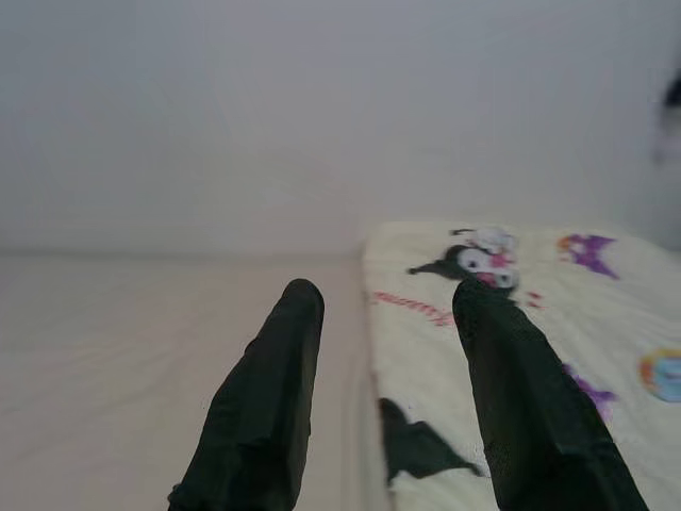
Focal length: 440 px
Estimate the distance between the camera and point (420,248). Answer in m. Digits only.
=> 0.858
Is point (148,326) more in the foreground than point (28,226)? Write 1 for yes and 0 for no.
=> 1
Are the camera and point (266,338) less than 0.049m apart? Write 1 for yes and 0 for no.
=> 0
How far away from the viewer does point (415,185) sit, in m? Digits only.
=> 0.876
